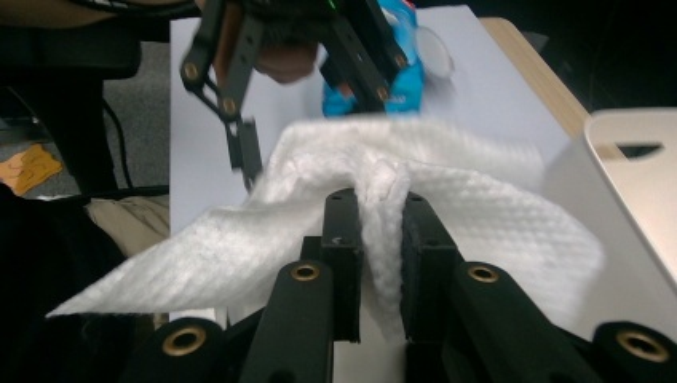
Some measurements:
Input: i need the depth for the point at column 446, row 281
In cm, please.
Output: That's 7.4 cm.
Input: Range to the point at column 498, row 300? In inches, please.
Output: Around 2.4 in.
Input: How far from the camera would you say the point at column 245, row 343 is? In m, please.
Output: The point at column 245, row 343 sits about 0.063 m away.
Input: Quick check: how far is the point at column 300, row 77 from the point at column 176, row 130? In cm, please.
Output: About 22.8 cm.
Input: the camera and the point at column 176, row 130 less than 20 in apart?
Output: yes
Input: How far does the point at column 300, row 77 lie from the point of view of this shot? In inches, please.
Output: The camera is 9.4 in from the point at column 300, row 77.
